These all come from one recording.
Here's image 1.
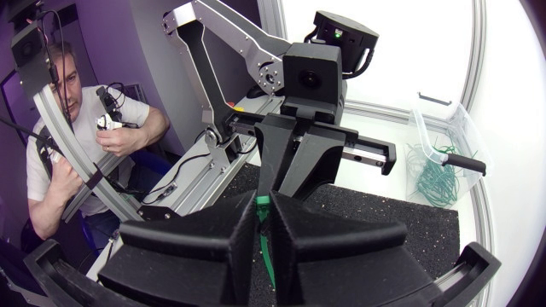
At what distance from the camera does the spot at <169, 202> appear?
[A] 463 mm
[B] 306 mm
[A]
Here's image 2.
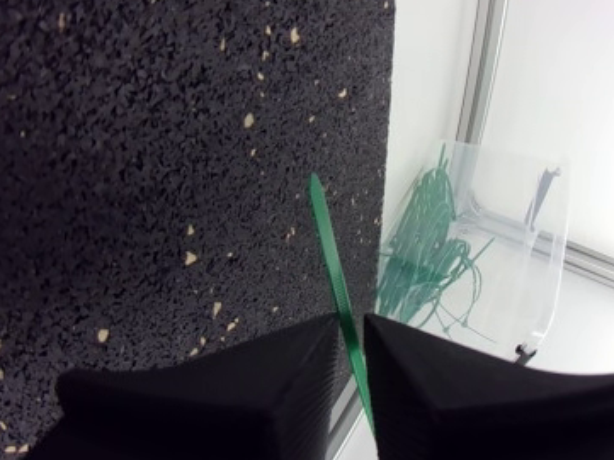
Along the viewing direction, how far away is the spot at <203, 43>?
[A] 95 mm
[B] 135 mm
[A]
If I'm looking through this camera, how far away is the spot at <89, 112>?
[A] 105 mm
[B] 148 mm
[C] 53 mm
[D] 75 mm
[D]
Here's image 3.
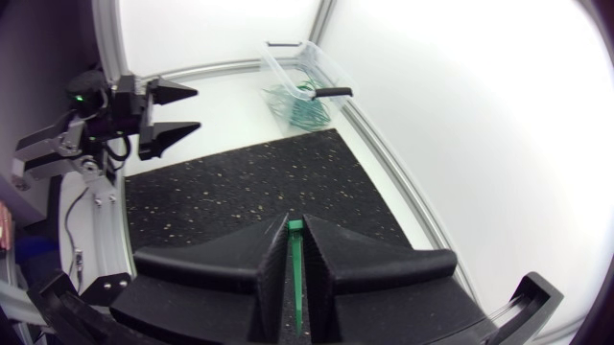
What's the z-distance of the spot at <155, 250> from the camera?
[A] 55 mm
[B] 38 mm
[B]
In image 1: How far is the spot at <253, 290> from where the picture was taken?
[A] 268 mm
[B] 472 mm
[A]
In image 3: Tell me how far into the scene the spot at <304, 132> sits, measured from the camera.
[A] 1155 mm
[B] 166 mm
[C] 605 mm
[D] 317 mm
[C]
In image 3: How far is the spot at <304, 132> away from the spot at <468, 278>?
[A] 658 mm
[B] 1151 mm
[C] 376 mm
[A]
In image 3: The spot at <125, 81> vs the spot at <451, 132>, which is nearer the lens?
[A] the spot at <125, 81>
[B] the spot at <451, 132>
[A]
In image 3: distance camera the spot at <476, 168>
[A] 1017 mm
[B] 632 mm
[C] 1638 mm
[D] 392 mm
[D]
